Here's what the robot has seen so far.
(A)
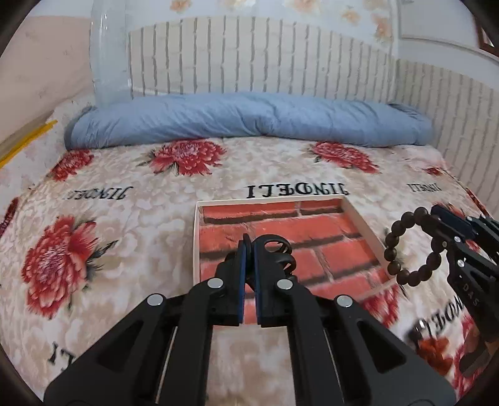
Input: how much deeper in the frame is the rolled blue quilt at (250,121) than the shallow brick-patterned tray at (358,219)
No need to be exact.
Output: About 34 centimeters.
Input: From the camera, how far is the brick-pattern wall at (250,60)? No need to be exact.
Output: About 88 centimeters.
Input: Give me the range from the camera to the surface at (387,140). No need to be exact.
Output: About 75 centimeters.
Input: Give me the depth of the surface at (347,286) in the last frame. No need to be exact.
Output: About 26 centimeters.
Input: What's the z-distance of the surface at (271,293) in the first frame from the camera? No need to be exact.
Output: About 7 centimeters.
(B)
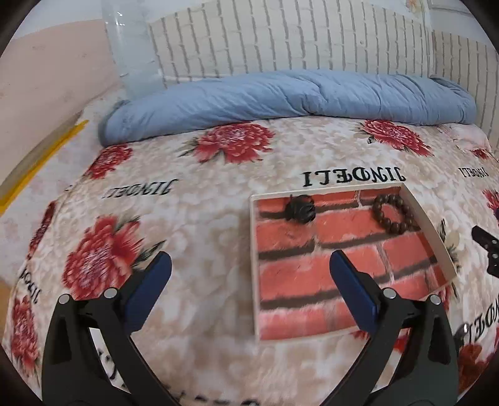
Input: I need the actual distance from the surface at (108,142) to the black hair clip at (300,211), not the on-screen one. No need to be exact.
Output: About 92 centimeters.
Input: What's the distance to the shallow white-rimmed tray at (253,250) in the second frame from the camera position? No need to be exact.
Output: About 26 centimeters.
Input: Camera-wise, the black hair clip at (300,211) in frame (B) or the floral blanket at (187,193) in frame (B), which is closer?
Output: The black hair clip.
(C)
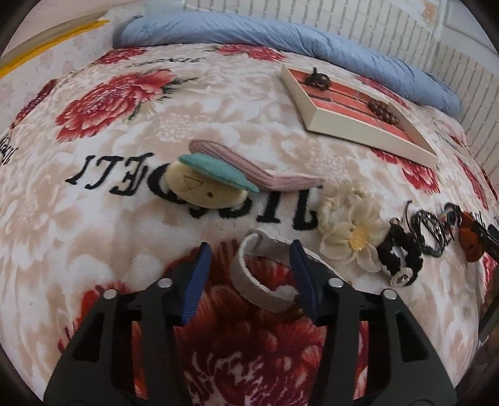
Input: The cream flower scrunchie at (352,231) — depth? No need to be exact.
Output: About 13 centimeters.
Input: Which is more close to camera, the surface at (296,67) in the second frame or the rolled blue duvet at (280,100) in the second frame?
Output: The rolled blue duvet at (280,100) in the second frame.
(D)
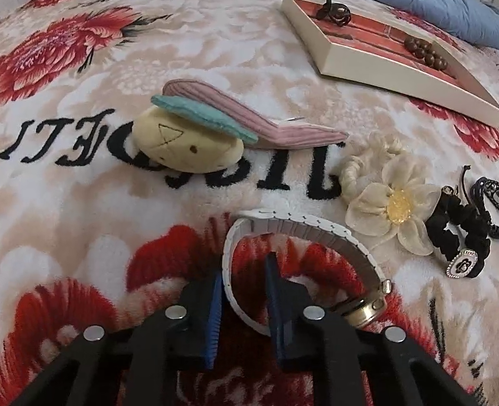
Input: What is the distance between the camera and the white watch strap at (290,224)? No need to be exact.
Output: About 13 centimeters.
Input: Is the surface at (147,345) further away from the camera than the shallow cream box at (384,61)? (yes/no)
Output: No.
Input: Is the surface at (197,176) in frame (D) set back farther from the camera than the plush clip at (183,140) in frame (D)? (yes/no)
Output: Yes.
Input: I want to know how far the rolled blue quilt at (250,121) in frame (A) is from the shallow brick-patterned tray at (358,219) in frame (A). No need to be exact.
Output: About 53 centimeters.
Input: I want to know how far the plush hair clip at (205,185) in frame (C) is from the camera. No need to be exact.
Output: About 12 centimeters.
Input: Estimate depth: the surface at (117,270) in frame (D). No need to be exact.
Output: About 11 centimeters.
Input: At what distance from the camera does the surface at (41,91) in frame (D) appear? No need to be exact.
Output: About 19 centimeters.
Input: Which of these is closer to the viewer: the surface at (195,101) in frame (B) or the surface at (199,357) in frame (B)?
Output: The surface at (199,357) in frame (B).
